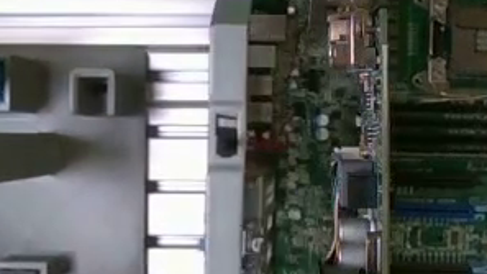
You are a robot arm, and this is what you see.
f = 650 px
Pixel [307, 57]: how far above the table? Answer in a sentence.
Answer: It's 18 millimetres up.
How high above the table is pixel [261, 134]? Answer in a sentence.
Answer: It's 32 millimetres up.
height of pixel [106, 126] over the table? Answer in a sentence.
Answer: Its height is 0 millimetres.
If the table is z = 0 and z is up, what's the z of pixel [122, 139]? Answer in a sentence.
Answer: It's 0 millimetres up.
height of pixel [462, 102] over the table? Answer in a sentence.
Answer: Its height is 19 millimetres.
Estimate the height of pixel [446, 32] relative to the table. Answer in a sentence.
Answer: It's 19 millimetres up.
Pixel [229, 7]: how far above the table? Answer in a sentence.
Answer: Its height is 160 millimetres.
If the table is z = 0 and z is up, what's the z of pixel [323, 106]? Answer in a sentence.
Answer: It's 18 millimetres up.
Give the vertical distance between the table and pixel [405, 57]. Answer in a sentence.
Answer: It's 18 millimetres up.
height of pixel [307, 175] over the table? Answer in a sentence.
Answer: It's 17 millimetres up.
